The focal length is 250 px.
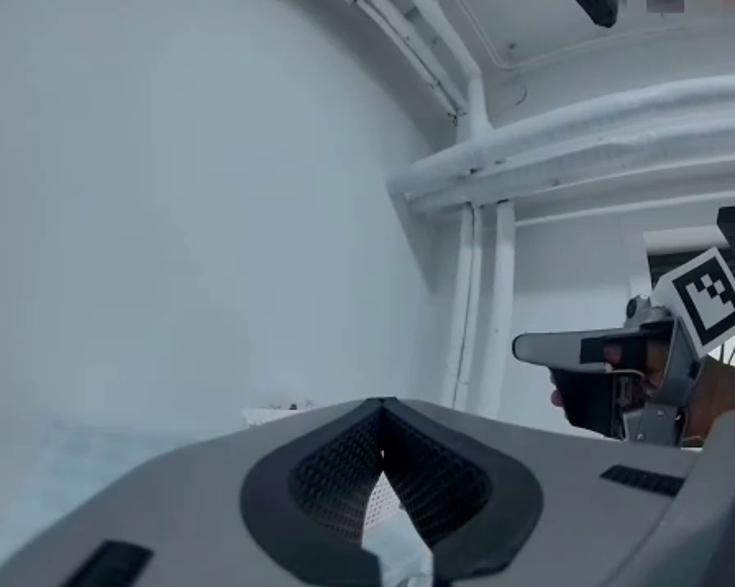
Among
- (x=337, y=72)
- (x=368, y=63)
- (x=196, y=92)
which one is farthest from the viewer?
(x=368, y=63)

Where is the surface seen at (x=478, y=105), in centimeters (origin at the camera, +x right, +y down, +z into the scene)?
(54.9, -94.3, 97.9)

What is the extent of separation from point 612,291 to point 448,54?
1586 mm

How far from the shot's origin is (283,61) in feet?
2.694

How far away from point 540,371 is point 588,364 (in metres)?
1.079

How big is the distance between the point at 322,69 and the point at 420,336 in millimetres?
1549

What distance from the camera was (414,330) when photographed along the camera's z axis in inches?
54.28

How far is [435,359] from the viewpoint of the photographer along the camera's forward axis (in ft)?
4.521

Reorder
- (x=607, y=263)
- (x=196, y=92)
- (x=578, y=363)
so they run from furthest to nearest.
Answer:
1. (x=607, y=263)
2. (x=196, y=92)
3. (x=578, y=363)

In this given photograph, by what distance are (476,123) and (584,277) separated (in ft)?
2.911

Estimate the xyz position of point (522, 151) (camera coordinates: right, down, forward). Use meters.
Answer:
(0.614, -0.562, 0.790)

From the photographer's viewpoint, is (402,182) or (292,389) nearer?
(292,389)

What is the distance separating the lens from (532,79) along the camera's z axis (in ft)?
3.716

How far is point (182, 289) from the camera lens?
643 mm

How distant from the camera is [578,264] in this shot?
3.112ft

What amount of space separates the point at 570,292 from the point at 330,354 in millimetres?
1119

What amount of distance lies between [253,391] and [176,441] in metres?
0.295

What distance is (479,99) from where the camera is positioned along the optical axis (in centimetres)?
99.6

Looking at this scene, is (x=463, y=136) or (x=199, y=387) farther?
(x=463, y=136)

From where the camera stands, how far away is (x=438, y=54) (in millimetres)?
1087

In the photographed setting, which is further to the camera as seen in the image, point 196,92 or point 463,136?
point 463,136

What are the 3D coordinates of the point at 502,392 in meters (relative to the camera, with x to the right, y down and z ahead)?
(0.640, 0.484, 1.054)

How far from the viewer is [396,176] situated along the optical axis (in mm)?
1226
